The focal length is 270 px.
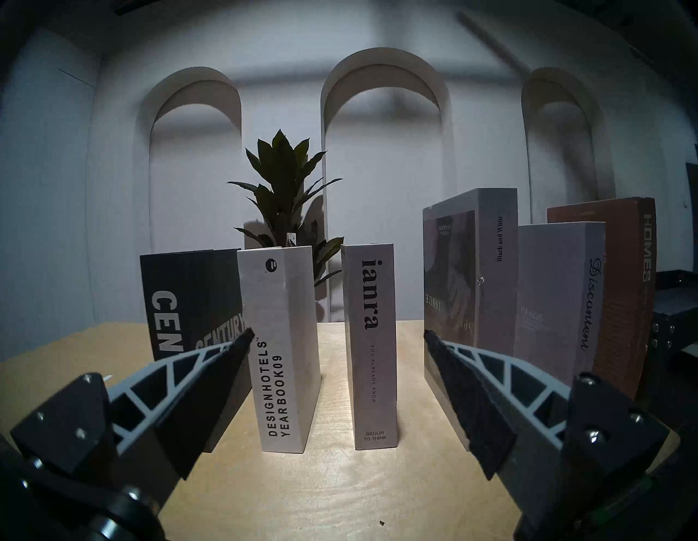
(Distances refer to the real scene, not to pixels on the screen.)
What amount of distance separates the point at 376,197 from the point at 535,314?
5.035 ft

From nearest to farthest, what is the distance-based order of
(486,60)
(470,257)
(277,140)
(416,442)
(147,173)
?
(470,257)
(416,442)
(277,140)
(486,60)
(147,173)

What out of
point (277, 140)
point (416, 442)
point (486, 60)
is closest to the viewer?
point (416, 442)

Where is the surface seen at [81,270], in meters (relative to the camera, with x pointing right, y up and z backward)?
(-1.807, -0.010, -1.545)

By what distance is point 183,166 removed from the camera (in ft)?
5.710

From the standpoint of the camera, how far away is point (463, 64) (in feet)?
4.819

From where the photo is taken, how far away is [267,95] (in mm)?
1515

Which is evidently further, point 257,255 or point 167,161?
point 167,161

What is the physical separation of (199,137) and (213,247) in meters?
0.782

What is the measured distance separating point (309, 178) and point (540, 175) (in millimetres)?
1620

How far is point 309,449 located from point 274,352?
12.0 cm

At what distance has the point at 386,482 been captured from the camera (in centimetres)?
22.3

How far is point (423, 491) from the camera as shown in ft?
0.685

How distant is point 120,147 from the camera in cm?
153.7

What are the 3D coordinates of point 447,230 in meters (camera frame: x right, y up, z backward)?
(0.123, 0.045, -0.303)

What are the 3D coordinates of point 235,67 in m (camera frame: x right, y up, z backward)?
(-0.677, 1.278, -1.500)

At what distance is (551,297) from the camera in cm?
27.7

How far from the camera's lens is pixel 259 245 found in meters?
1.588

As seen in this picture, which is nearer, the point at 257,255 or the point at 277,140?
the point at 257,255

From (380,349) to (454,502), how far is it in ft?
0.496

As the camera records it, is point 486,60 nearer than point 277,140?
No

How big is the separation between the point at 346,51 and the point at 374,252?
181.1cm

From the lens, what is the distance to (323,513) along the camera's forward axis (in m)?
0.192
